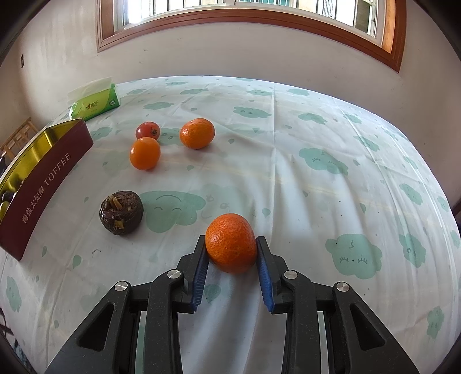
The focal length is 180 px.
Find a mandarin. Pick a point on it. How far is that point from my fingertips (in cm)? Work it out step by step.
Where the fingertips would meet: pixel (232, 243), depth: about 12.9 cm
Mandarin: pixel (231, 242), depth: about 9.6 cm
Forward = object depth - fingertip depth = 9.6 - 12.9 = -3.3 cm
Right of the fingertips: about -0.1 cm
Down from the fingertips: about -1.0 cm
Straight-line distance = sqrt(forward^2 + right^2 + down^2) = sqrt((-3.3)^2 + (-0.1)^2 + (-1.0)^2) = 3.4 cm
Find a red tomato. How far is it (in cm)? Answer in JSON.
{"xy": [147, 130], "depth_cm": 19.5}
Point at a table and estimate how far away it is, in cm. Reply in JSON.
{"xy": [317, 173], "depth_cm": 18.4}
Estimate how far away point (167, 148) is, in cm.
20.6
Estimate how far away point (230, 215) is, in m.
0.110
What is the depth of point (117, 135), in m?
0.233
